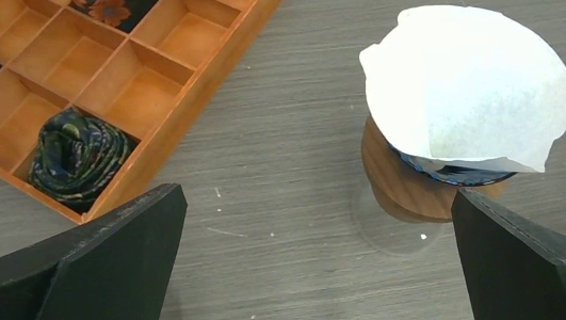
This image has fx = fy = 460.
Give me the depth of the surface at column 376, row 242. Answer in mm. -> 420 mm
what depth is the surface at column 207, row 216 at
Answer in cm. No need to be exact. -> 44 cm
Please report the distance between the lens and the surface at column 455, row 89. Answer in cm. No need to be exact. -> 28 cm
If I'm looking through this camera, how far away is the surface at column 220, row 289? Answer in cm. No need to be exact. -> 41 cm
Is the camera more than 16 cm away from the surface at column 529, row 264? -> Nope
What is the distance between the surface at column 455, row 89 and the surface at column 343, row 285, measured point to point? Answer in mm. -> 210 mm
